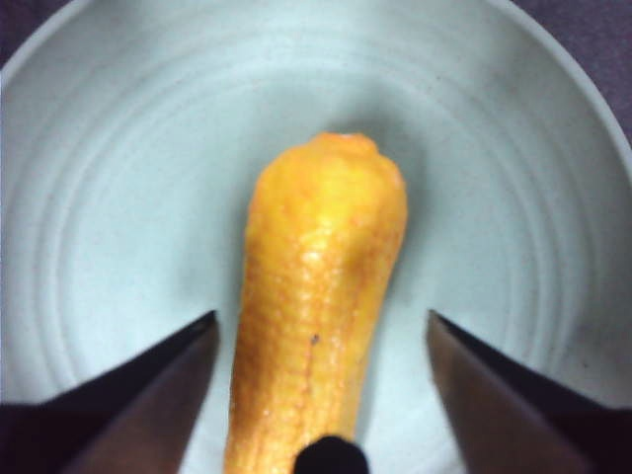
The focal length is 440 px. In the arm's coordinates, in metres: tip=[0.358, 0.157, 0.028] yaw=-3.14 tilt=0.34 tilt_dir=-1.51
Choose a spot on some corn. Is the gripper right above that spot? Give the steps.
Corn: at (316, 307)
Going straight down, the gripper lands at: (323, 321)
Offset right in the image ≈ -0.001 m
Offset up in the image ≈ 0.009 m
Image right, in the arm's axes = (cos(yaw), sin(yaw)) = (cos(-3.14), sin(-3.14)) = (-1.000, -0.002)
Image up, in the arm's axes = (-sin(yaw), cos(yaw)) = (0.002, -1.000)
Move = offset right × image right + offset up × image up = -0.001 × (-1.000, -0.002) + 0.009 × (0.002, -1.000) = (0.001, -0.009) m
Target = tip + move = (0.358, 0.157) + (0.001, -0.009) = (0.359, 0.148) m
Distance to move = √(0.001² + (-0.009)²) = 0.009 m
Lined up (within 0.02 m)? 0.009 < 0.02, so yes
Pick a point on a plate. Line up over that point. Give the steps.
Plate: at (108, 197)
Going straight down, the gripper lands at: (323, 321)
Offset right in the image ≈ -0.069 m
Offset up in the image ≈ 0.036 m
Image right, in the arm's axes = (cos(yaw), sin(yaw)) = (cos(-3.14), sin(-3.14)) = (-1.000, -0.002)
Image up, in the arm's axes = (-sin(yaw), cos(yaw)) = (0.002, -1.000)
Move = offset right × image right + offset up × image up = -0.069 × (-1.000, -0.002) + 0.036 × (0.002, -1.000) = (0.069, -0.036) m
Target = tip + move = (0.358, 0.157) + (0.069, -0.036) = (0.427, 0.121) m
Distance to move = √(0.069² + (-0.036)²) = 0.078 m
Lined up before moving (within 0.02 m)? 0.078 ≥ 0.02, so no
